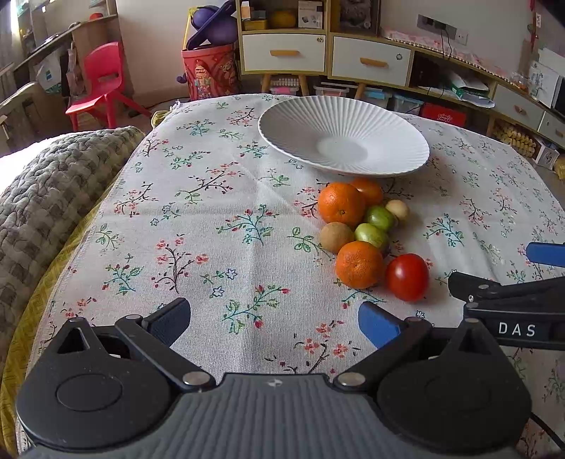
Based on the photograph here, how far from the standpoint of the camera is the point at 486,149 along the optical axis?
37.3 centimetres

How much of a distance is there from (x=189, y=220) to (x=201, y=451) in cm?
22.2

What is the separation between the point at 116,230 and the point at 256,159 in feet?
0.578

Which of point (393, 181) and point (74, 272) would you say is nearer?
point (74, 272)

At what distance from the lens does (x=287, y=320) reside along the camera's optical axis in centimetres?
17.9

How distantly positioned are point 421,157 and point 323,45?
3.168ft

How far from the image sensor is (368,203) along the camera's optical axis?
0.231 metres

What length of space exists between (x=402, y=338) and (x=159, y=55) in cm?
167.9

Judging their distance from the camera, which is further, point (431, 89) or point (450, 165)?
point (431, 89)

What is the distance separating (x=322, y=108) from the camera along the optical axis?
342 millimetres

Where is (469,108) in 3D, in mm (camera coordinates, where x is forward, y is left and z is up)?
(1015, -1075, 739)

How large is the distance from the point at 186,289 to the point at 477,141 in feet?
1.912

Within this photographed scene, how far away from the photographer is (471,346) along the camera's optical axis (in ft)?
0.232

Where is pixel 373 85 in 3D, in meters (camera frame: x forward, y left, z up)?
(1.021, -0.466, 0.739)

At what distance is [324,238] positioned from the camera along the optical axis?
0.209 meters

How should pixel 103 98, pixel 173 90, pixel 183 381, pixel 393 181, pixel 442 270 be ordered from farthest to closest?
pixel 173 90 > pixel 103 98 > pixel 393 181 > pixel 442 270 > pixel 183 381

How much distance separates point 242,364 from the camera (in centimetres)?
15.6

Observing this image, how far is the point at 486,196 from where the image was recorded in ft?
0.904

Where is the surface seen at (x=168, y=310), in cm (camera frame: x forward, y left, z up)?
(11.3, 5.0, -3.2)

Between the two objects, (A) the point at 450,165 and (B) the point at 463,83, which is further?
(B) the point at 463,83

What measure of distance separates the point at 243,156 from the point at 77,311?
0.810 feet

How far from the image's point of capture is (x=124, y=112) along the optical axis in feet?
4.271

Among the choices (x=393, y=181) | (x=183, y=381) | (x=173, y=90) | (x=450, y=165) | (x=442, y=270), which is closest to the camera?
(x=183, y=381)
